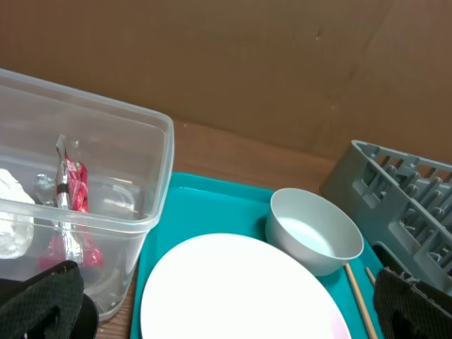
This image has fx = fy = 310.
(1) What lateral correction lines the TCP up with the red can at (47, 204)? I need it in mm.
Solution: not in frame
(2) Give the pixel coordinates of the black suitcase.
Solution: not in this picture
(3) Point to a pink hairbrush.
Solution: not visible
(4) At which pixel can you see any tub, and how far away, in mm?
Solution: (116, 112), 320 mm
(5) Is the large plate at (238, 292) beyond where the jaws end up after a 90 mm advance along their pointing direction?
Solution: yes
